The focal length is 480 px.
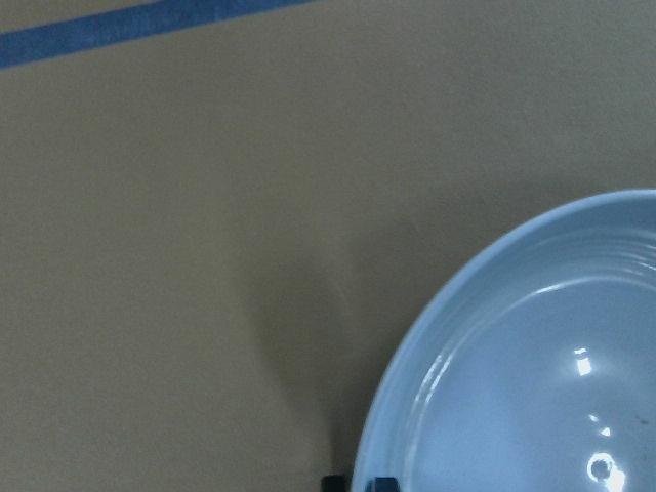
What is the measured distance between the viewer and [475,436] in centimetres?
16.3

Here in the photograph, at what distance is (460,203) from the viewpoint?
17.1 cm

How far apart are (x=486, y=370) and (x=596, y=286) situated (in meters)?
0.049

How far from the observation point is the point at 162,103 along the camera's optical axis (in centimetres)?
15.1

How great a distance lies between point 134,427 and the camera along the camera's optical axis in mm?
153

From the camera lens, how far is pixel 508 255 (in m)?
0.164

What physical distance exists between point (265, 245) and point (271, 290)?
0.015 metres

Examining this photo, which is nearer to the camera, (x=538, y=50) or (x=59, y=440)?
(x=59, y=440)

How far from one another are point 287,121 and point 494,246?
8.3 cm

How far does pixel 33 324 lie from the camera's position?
0.479 feet

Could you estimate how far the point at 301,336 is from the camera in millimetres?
162

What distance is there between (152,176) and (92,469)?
9.4cm

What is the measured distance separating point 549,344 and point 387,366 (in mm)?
57

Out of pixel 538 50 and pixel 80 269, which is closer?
pixel 80 269

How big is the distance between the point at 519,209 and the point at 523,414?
0.072 meters

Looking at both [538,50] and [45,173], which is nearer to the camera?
[45,173]

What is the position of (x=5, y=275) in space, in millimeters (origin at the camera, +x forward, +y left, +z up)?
(144, 98, -8)

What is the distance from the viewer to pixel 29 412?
0.147 m

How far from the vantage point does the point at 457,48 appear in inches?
6.66

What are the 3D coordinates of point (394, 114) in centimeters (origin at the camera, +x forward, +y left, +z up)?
(16.5, -2.3, 4.7)

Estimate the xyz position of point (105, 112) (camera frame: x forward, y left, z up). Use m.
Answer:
(0.148, 0.069, 0.042)
